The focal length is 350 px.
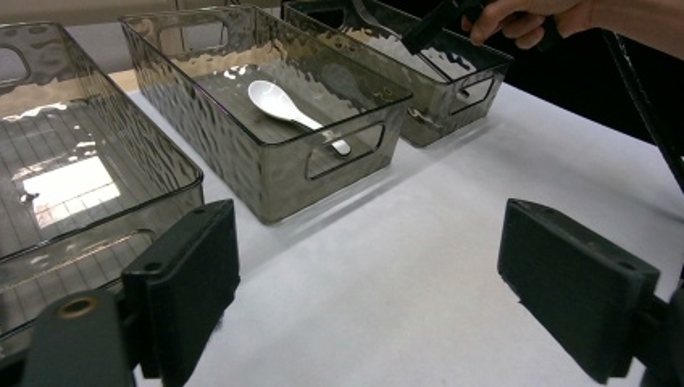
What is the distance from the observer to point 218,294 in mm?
83

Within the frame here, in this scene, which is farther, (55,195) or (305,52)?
(305,52)

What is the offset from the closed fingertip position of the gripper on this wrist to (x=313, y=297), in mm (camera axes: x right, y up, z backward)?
(-28, -62, -117)

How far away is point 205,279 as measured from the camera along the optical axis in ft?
0.250

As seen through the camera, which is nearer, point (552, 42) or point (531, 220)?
point (531, 220)

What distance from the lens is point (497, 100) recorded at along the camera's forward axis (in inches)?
19.66

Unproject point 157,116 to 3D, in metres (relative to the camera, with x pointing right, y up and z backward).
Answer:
(-0.188, 0.078, -0.357)

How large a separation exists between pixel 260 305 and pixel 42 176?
0.678 feet

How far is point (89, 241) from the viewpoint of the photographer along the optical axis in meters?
0.159

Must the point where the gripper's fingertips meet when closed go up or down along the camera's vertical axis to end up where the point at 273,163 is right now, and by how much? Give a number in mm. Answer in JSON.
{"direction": "up", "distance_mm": 26}

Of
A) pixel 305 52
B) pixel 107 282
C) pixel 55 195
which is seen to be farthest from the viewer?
pixel 305 52

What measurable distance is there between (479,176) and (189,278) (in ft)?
1.108

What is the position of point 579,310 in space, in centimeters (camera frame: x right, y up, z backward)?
(4.9, -2.4, -7.1)

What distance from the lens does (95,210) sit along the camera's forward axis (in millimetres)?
254

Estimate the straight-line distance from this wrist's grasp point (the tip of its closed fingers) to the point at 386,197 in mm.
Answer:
203

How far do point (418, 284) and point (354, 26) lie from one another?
0.454 meters

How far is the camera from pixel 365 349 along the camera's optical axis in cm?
20.8

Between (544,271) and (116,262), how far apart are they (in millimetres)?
243

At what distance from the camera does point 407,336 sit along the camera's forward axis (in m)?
0.218

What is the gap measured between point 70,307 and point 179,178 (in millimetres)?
168

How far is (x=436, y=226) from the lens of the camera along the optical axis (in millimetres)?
294

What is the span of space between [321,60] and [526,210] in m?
0.327

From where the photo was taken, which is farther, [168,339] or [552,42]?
[552,42]

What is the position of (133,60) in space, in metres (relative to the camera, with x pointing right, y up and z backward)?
(-0.215, 0.138, -0.360)

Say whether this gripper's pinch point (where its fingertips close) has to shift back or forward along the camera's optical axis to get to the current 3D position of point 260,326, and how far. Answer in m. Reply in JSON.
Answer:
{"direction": "forward", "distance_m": 0.098}

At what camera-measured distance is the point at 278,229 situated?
26.8 cm

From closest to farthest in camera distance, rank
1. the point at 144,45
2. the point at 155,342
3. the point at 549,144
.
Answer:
the point at 155,342
the point at 144,45
the point at 549,144
